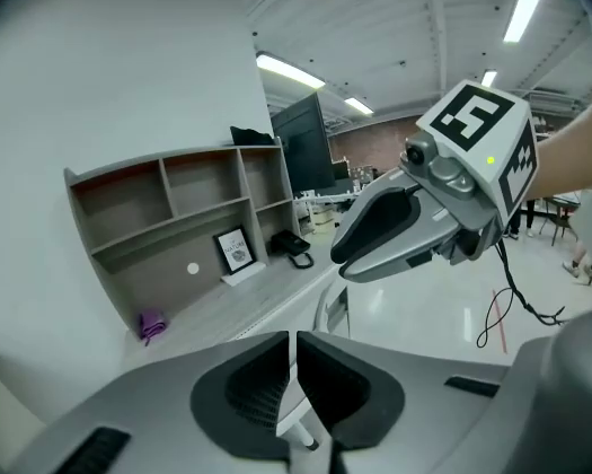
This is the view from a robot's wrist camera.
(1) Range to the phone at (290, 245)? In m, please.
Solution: approx. 0.889 m
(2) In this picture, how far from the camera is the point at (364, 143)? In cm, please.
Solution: approx. 494.3 cm
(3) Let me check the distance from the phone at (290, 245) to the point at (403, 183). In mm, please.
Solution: approx. 767 mm
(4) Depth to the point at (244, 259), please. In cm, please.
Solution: approx. 82.7 cm
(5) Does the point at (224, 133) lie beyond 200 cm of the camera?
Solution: no
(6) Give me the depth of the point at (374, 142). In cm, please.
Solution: approx. 472.9 cm
